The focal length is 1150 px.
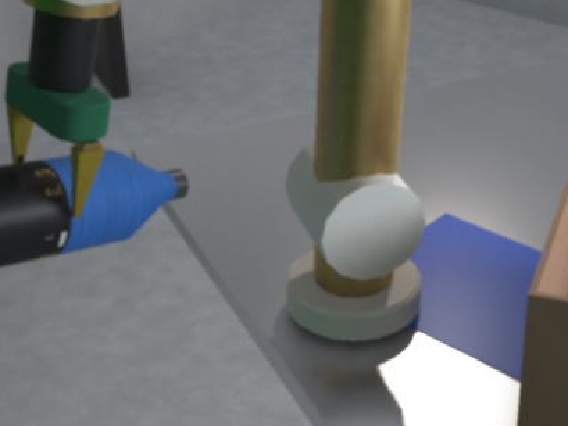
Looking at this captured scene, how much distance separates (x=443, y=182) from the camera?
56.71 inches

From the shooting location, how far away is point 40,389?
2.541 metres

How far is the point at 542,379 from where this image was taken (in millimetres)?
953

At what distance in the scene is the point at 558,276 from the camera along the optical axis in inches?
42.69

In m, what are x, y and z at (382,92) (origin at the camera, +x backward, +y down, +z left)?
(-1.054, -0.111, -0.091)

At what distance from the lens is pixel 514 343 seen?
1142mm

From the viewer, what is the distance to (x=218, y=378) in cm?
255.1

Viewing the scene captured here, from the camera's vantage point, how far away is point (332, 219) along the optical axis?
1.083 meters

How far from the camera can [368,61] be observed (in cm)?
103.5

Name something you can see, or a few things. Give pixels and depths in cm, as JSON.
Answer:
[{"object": "bottle", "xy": [0, 217], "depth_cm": 97.4}]

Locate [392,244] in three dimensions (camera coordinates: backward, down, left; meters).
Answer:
(-1.118, 0.031, -0.106)
